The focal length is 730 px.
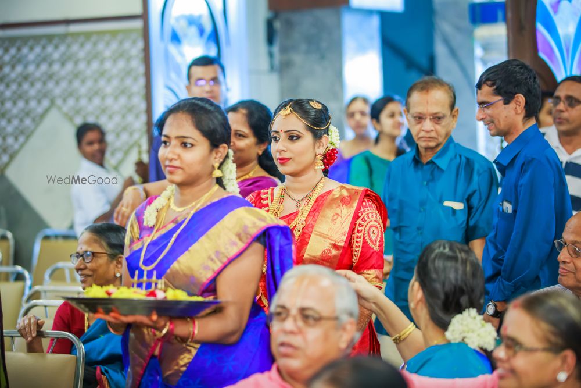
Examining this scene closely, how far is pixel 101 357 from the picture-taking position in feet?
9.75

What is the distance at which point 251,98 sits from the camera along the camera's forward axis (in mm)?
6453

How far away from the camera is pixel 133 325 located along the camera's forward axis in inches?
90.5

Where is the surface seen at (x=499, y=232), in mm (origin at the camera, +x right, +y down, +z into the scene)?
(893, 166, 3113)

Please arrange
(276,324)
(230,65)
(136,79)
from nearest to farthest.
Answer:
(276,324)
(230,65)
(136,79)

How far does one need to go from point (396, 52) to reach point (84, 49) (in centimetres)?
284

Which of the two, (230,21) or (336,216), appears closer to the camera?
(336,216)

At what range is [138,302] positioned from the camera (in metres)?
1.92

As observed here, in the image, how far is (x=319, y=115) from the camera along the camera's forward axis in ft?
9.51

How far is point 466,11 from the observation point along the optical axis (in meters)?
7.51

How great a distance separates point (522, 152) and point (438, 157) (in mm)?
502

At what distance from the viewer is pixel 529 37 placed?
153 inches

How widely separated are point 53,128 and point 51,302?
3.69m

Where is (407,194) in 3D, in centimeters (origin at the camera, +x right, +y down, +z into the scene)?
(57, 0, 354)

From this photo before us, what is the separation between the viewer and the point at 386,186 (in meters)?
3.69

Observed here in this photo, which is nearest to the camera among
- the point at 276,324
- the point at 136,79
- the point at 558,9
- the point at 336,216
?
the point at 276,324

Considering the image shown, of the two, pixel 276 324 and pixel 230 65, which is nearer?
pixel 276 324

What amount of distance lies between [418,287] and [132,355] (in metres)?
0.94

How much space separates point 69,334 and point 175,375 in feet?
2.01

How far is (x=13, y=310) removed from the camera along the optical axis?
3818 millimetres

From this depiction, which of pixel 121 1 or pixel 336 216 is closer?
pixel 336 216

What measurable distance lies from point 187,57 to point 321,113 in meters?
2.23

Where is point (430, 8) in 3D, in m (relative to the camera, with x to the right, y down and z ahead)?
(1.41, -1.87, 7.33)
